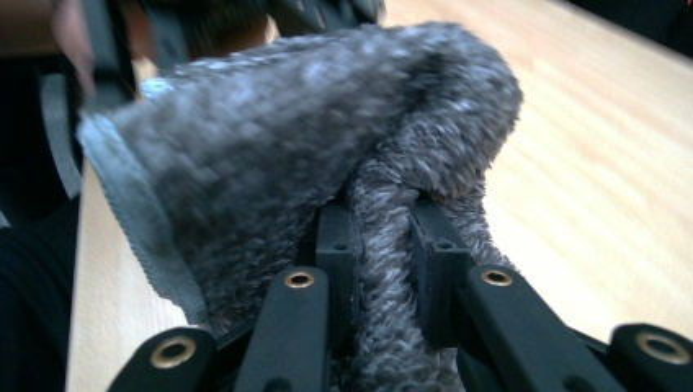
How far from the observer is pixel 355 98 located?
8.1cm

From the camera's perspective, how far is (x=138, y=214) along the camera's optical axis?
0.218 ft

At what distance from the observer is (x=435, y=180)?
0.297 ft

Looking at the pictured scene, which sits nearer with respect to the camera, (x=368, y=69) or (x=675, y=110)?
(x=368, y=69)

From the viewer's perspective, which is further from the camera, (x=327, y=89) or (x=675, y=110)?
(x=675, y=110)

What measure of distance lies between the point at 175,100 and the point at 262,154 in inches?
0.76

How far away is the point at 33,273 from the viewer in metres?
0.228

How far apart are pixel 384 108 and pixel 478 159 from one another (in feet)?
0.091

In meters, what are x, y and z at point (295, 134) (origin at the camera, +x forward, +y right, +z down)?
(0.076, -0.011, -0.013)

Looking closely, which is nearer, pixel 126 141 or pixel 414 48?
pixel 126 141

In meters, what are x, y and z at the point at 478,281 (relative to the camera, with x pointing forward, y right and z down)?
(0.067, 0.025, 0.016)

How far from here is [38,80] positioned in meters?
0.311

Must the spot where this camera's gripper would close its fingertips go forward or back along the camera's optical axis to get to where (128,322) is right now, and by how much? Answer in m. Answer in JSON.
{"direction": "forward", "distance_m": 0.064}

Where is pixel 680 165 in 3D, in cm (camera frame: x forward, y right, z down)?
(27.7, 26.3, -2.3)

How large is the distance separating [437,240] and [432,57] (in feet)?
0.145

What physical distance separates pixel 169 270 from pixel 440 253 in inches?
2.22

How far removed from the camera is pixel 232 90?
0.072 metres

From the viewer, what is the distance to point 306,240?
0.089 meters

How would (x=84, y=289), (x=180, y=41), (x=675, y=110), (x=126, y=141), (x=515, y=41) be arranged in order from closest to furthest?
1. (x=126, y=141)
2. (x=180, y=41)
3. (x=84, y=289)
4. (x=675, y=110)
5. (x=515, y=41)

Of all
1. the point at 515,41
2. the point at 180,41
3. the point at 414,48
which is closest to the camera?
the point at 414,48

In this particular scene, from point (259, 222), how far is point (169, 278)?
22mm

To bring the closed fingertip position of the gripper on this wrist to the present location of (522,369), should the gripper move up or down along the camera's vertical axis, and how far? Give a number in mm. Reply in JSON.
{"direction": "down", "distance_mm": 17}

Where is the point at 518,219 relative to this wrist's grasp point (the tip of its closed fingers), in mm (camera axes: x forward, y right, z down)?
(120, 105, 9)

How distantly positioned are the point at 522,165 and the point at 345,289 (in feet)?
0.788

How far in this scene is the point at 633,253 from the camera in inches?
8.58

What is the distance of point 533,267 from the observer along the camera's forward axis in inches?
8.22

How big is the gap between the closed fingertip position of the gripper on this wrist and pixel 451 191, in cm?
2.8
